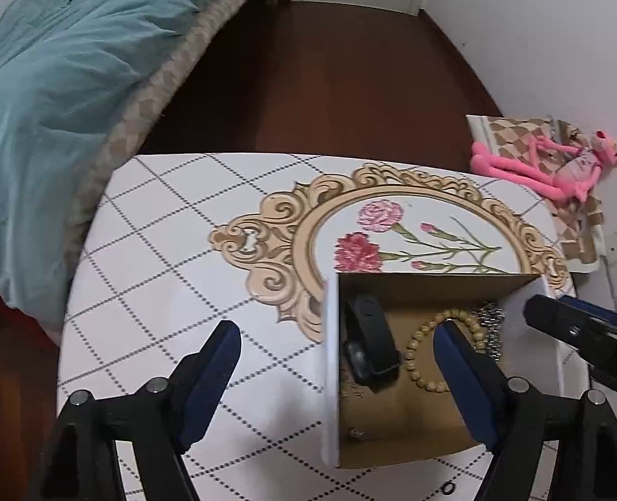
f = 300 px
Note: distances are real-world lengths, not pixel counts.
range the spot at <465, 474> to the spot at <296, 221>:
28.8 centimetres
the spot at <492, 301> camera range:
24.2 centimetres
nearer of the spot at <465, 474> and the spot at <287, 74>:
the spot at <465, 474>
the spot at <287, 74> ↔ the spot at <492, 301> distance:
120.3 centimetres
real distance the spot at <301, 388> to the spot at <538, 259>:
29.7 centimetres
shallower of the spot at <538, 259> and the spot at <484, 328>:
the spot at <484, 328>
